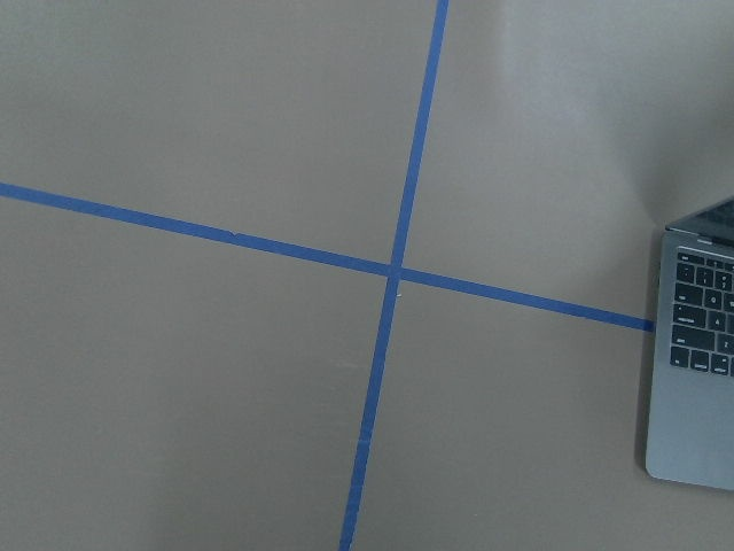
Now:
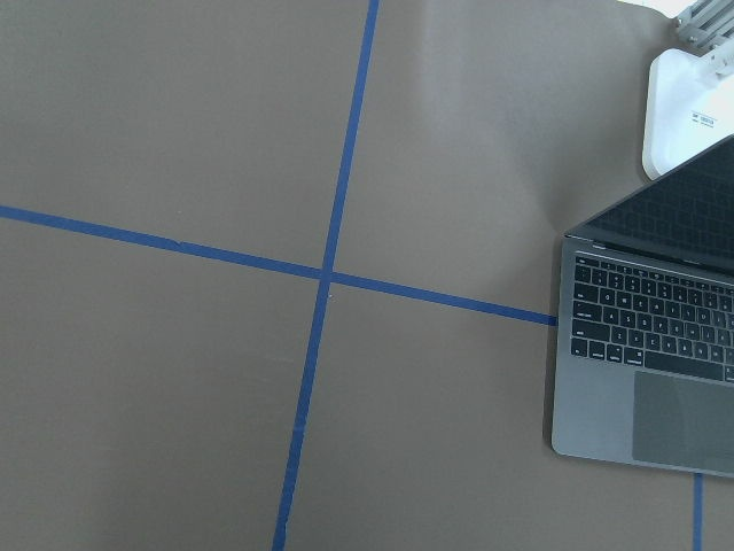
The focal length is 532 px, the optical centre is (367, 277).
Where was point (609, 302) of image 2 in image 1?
[715, 305]
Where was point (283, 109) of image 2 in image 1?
[348, 84]
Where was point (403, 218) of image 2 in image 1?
[480, 208]
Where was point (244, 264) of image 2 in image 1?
[305, 259]
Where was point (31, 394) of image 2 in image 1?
[81, 398]
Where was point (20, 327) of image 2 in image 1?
[68, 326]
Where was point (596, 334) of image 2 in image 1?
[700, 342]
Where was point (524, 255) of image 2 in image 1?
[618, 250]
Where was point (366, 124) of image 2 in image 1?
[440, 100]
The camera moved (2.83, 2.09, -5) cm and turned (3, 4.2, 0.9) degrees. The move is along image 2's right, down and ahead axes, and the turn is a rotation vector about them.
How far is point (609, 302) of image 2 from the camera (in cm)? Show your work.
Same point in image 1: (715, 305)
Lens distortion: small
With the camera's turn undone = (715, 305) rotated by (-3, -4.2, -0.9) degrees = (664, 326)
Shift in x = 664 - 609 = 55 px
Pixels from centre = 664 - 367 = 297 px
Depth = (focal length * move right - pixels from centre * move ahead) / shift = (532 * 2.83 - 297 * (-5)) / 55 = (1505.56 - (-1485)) / 55 = 2990.56 / 55 = 54.4 cm
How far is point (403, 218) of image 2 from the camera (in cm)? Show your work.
Same point in image 1: (480, 208)
Lens distortion: small
With the camera's turn undone = (480, 208) rotated by (-3, -4.2, -0.9) degrees = (438, 235)
Shift in x = 438 - 403 = 35 px
Pixels from centre = 438 - 367 = 71 px
Depth = (focal length * move right - pixels from centre * move ahead) / shift = (532 * 2.83 - 71 * (-5)) / 35 = (1505.56 - (-355)) / 35 = 1860.56 / 35 = 53.2 cm
